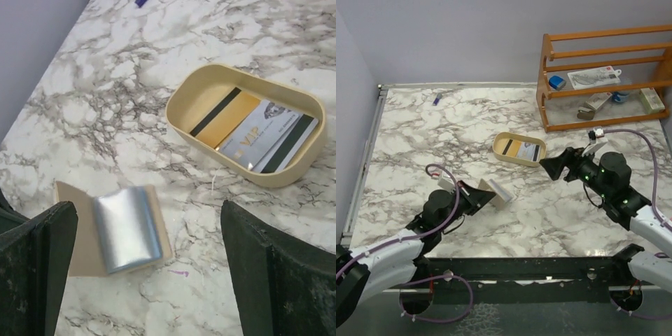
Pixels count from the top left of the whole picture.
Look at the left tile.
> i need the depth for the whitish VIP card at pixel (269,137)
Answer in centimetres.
Roughly 34.3 cm.
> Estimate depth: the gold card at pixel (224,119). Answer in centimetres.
38.8 cm.
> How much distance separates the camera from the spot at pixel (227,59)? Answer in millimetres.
The depth is 442 mm.
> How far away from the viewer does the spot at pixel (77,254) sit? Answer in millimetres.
339 mm or so.
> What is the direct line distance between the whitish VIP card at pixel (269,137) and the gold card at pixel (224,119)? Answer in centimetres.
About 6.7 cm apart.
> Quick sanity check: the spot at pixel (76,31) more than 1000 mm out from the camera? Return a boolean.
False
